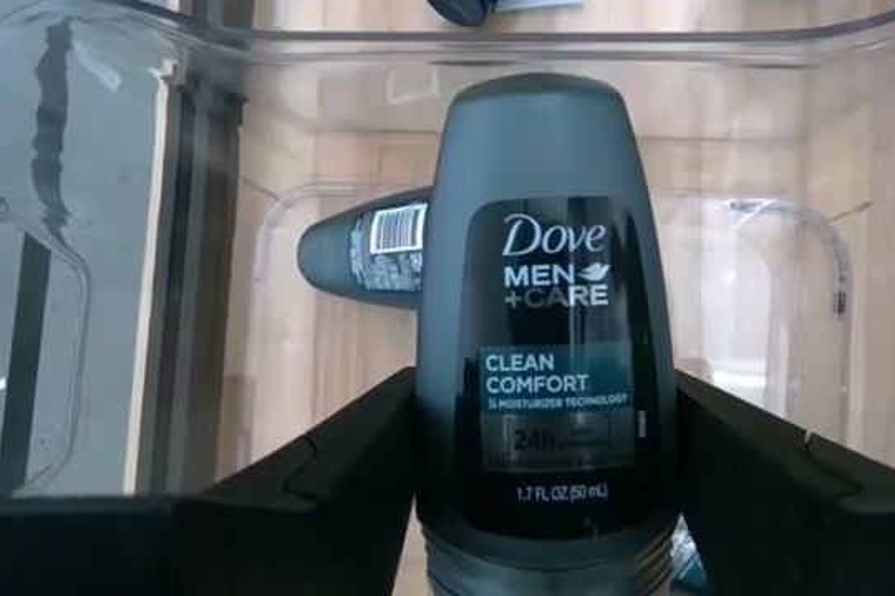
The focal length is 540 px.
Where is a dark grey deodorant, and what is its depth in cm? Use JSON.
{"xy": [554, 333], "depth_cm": 8.0}
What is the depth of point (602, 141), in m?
0.084
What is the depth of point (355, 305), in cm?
21.3
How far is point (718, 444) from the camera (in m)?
0.079
